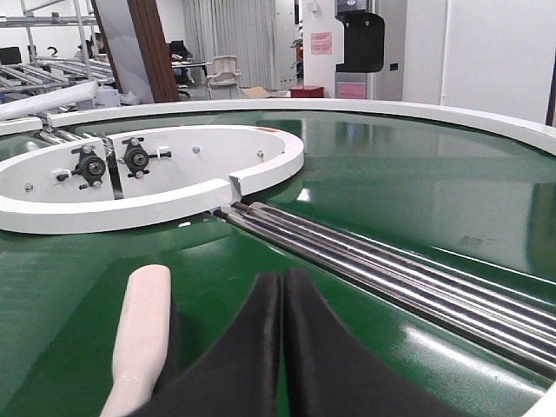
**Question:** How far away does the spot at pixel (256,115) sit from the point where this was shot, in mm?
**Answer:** About 1526 millimeters.

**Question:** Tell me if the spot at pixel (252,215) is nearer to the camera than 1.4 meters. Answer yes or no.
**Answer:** Yes.

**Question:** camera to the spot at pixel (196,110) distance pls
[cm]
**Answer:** About 166.7 centimeters.

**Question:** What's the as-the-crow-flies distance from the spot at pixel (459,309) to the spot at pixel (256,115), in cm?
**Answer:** About 120.4 centimeters.

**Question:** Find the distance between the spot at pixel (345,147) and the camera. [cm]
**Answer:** About 102.9 centimeters.

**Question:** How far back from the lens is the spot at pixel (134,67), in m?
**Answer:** About 2.132 meters.

